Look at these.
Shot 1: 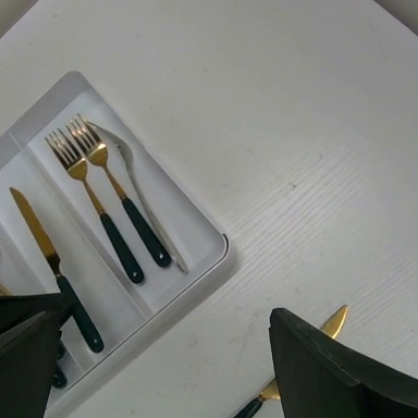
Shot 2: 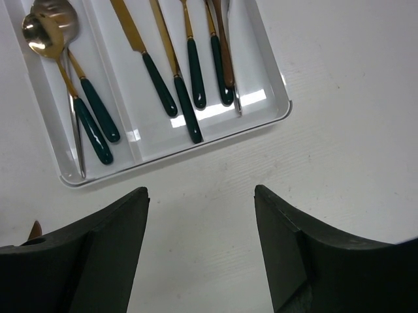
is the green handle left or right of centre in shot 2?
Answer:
Left
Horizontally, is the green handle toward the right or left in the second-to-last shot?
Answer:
Left
